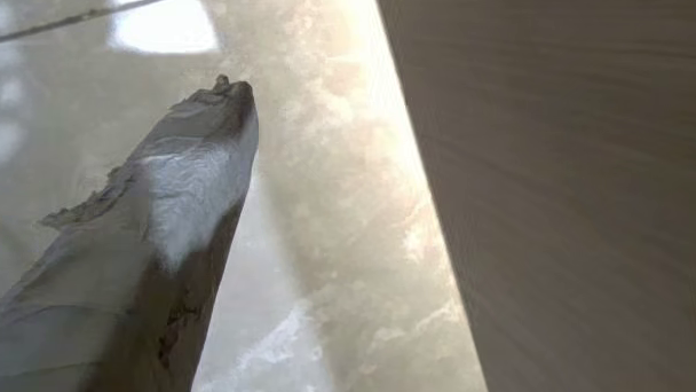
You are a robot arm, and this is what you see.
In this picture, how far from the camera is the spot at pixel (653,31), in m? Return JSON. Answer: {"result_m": 0.161}
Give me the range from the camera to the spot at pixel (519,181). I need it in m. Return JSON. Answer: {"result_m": 0.272}
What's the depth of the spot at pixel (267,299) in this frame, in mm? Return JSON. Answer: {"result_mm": 608}
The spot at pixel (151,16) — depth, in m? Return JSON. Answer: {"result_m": 0.542}
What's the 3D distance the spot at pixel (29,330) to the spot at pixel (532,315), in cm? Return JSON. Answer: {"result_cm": 25.9}
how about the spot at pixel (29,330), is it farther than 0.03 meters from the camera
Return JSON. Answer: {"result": true}
